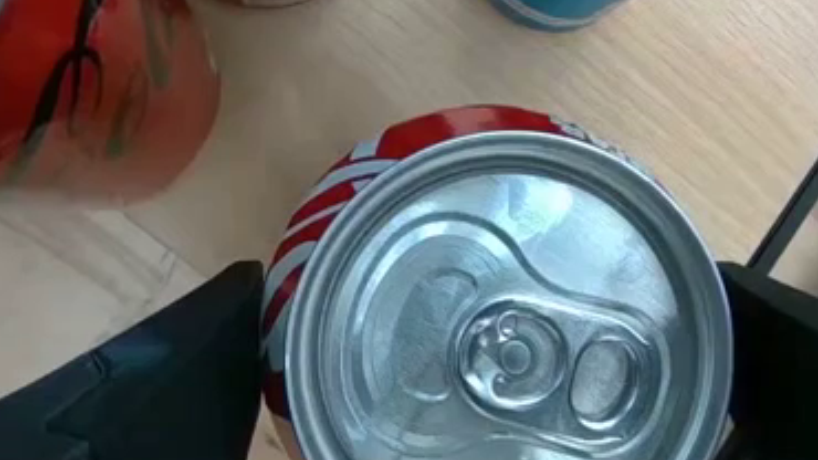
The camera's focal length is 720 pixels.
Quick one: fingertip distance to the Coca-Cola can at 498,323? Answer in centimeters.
2.1 cm

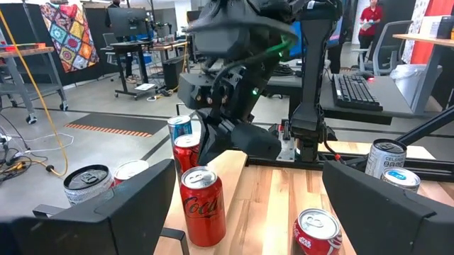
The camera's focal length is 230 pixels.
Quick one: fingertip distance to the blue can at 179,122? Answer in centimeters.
42.4 cm

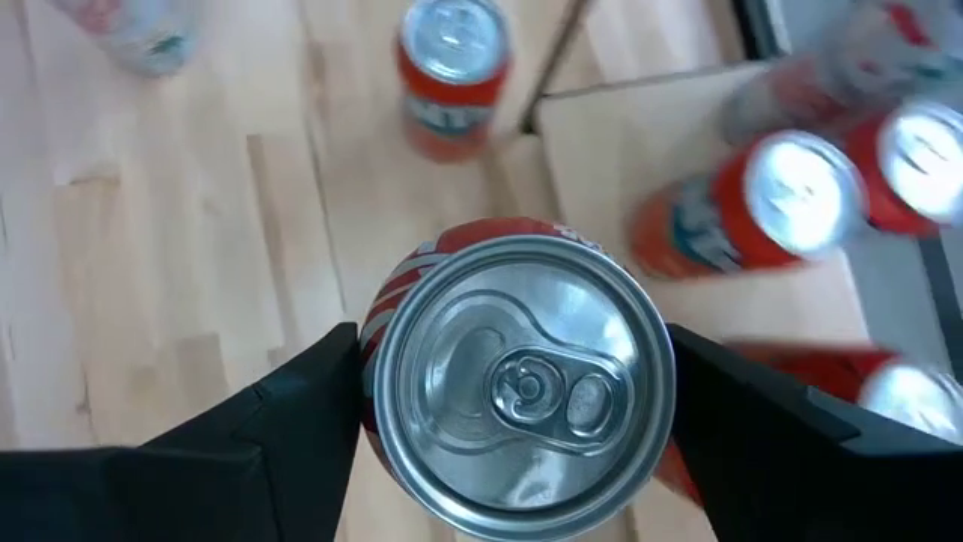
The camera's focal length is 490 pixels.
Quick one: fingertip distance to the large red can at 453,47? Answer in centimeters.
19.7 cm

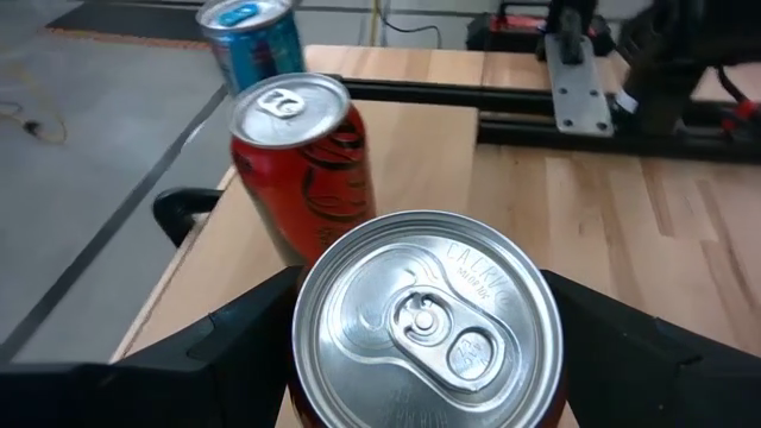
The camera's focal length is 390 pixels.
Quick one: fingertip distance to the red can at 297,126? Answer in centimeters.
9.3 cm

